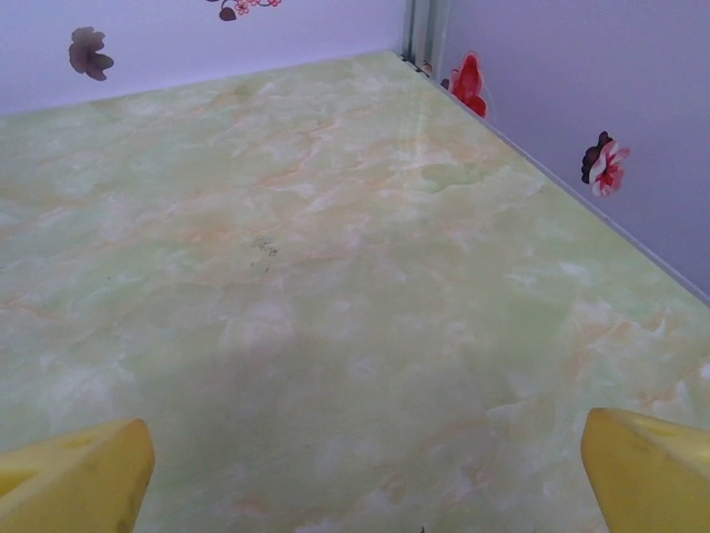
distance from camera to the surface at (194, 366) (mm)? 184
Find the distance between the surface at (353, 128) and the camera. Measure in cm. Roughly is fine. 32
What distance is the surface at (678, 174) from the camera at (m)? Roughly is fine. 0.26
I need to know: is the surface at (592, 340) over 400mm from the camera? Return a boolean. False
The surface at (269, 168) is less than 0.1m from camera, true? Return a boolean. False
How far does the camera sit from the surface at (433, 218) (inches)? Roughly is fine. 10
